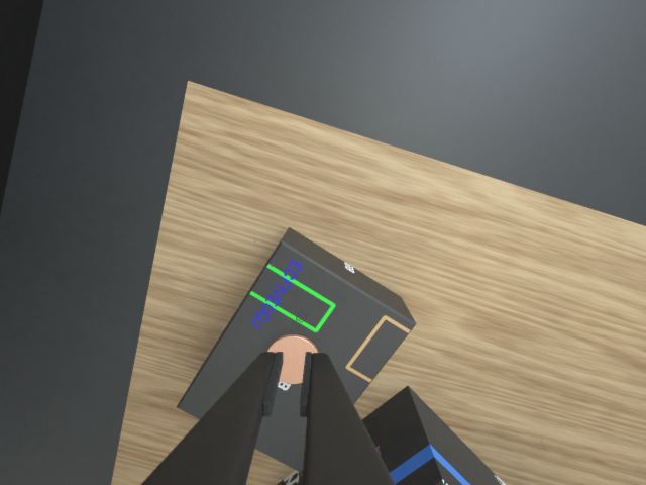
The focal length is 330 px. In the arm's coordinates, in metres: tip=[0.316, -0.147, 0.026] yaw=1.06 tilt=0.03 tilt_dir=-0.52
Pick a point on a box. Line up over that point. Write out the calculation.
Box: pixel (311, 311)
Going straight down, the gripper lands at: (299, 326)
Error right in the picture ≈ 0.006 m
Error up in the picture ≈ 0.007 m
Picture right, in the arm's axes = (cos(yaw), sin(yaw)) = (cos(1.06), sin(1.06)) = (0.489, 0.872)
Picture up, in the arm's axes = (-sin(yaw), cos(yaw)) = (-0.872, 0.489)
Move = error right × picture right + error up × picture up = 0.006 × (0.489, 0.872) + 0.007 × (-0.872, 0.489) = (-0.003, 0.009) m
New position = tip + move = (0.316, -0.147) + (-0.003, 0.009) = (0.313, -0.138) m
Distance to move = √((-0.003)² + 0.009²) = 0.009 m
Lined up before the move (within 0.02 m)? 0.009 < 0.02, so yes
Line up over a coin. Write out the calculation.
Coin: pixel (293, 356)
Going straight down, the gripper lands at: (299, 326)
Error right in the picture ≈ -0.002 m
Error up in the picture ≈ -0.013 m
Picture right, in the arm's axes = (cos(yaw), sin(yaw)) = (cos(1.06), sin(1.06)) = (0.489, 0.872)
Picture up, in the arm's axes = (-sin(yaw), cos(yaw)) = (-0.872, 0.489)
Move = error right × picture right + error up × picture up = -0.002 × (0.489, 0.872) + (-0.013) × (-0.872, 0.489) = (0.010, -0.008) m
New position = tip + move = (0.316, -0.147) + (0.010, -0.008) = (0.326, -0.155) m
Distance to move = √(0.010² + (-0.008)²) = 0.013 m
Lined up before the move (within 0.02 m)? 0.013 < 0.02, so yes
